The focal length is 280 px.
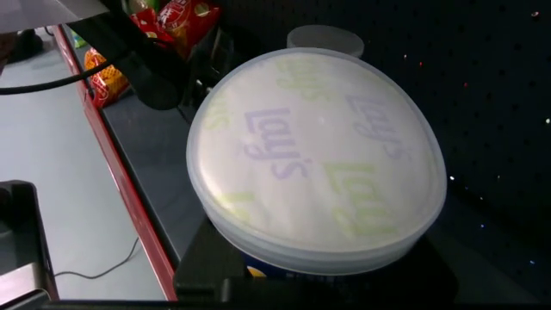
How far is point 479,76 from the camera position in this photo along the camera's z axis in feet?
0.90

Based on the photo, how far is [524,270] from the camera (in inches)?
12.28

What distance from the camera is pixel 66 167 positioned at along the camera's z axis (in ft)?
5.59

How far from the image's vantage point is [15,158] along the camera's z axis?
70.38 inches

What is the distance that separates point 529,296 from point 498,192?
0.421 feet

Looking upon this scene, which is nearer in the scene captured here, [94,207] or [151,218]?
[151,218]

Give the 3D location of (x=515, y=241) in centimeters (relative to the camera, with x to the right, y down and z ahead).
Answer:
(26.8, 9.6, 30.8)

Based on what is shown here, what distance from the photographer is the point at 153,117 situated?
51.7cm

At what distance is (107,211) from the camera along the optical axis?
4.881ft

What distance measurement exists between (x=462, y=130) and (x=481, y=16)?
0.377ft

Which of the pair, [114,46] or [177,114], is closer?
[114,46]

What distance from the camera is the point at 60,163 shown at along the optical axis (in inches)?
68.09

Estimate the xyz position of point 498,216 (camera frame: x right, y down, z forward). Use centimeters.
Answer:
(25.3, 6.9, 31.4)

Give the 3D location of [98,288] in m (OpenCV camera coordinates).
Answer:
(-0.778, 0.593, 1.247)

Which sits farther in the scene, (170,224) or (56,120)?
(56,120)

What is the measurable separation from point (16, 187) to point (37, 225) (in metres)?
0.10

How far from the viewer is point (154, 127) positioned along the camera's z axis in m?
0.50

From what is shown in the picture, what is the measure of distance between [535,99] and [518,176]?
8.1cm

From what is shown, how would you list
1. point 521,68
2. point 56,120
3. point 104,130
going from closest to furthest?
point 521,68 → point 104,130 → point 56,120

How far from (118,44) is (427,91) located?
36.2cm

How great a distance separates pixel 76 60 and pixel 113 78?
0.24 metres

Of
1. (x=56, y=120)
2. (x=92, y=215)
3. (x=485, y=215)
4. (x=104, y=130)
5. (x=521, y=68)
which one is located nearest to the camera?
(x=521, y=68)

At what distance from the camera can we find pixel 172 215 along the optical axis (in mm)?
371
